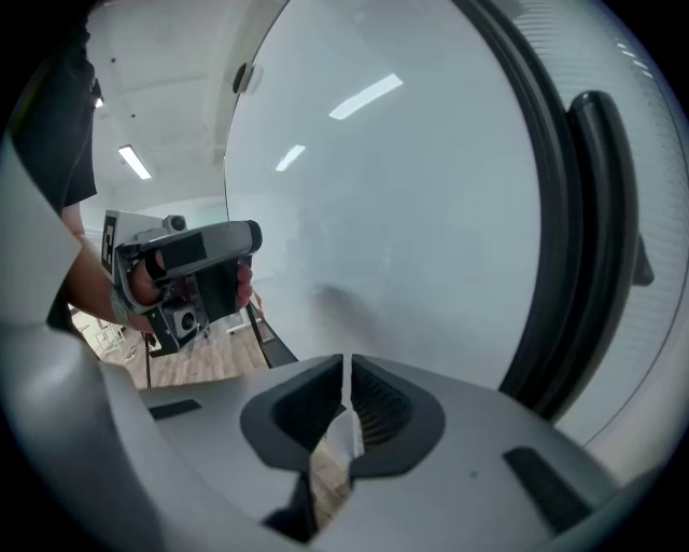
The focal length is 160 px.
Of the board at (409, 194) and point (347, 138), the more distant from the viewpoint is point (347, 138).
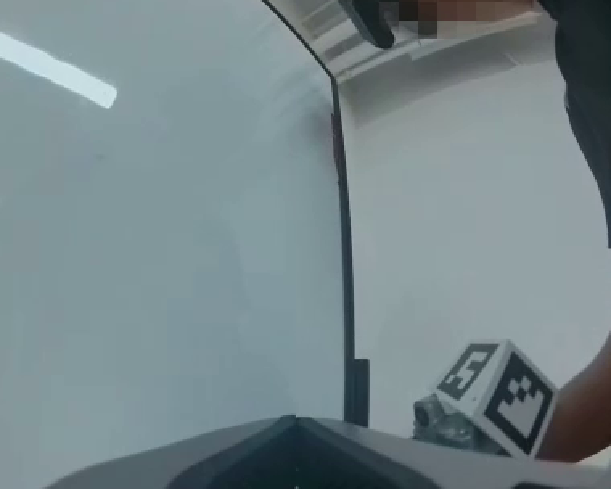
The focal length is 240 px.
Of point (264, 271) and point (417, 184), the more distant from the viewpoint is point (417, 184).
